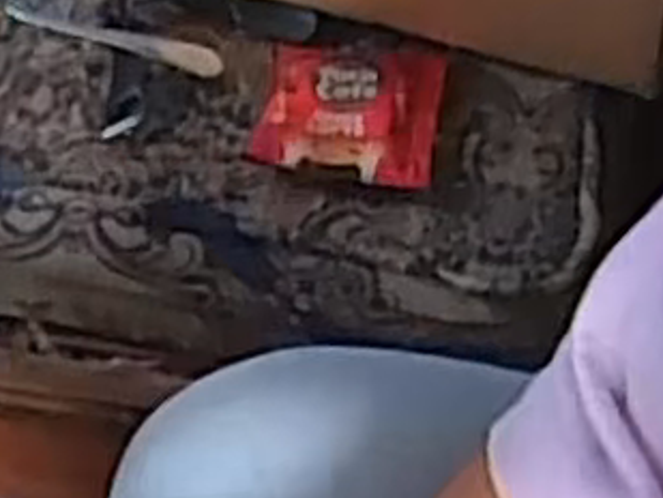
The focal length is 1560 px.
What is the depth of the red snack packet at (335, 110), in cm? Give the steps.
Edge pixels: (251, 129), (440, 128)
Physical size ≈ 9.3 cm
Size in pixels = √((440 - 251)² + (129 - 128)²) = 189 px
Depth = focal length × physical size / size in pixels = 1560 × 9.3 / 189 = 76.8 cm
